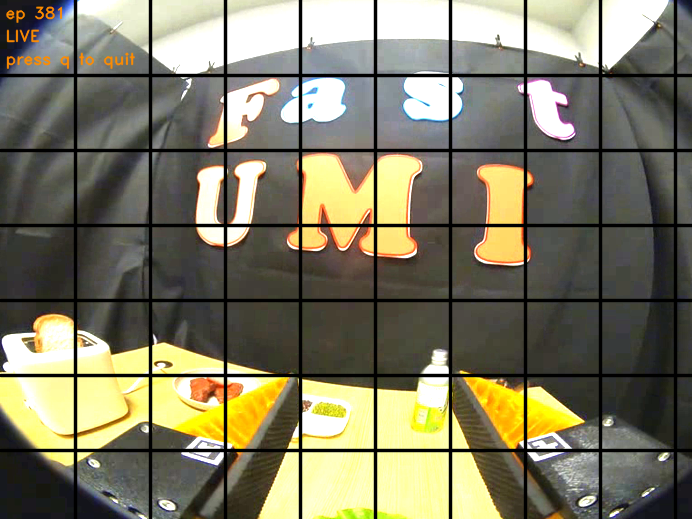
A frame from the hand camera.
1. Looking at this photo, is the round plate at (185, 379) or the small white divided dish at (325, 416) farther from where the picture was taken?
the round plate
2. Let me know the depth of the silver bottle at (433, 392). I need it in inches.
16.7 inches
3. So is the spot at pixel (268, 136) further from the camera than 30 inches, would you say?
yes
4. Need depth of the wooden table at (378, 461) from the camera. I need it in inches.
13.8 inches
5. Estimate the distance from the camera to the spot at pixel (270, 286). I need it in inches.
34.4 inches
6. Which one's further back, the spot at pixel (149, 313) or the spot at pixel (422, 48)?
the spot at pixel (149, 313)
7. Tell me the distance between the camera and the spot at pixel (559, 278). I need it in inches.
25.8 inches
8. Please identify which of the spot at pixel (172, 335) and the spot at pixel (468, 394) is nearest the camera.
the spot at pixel (468, 394)
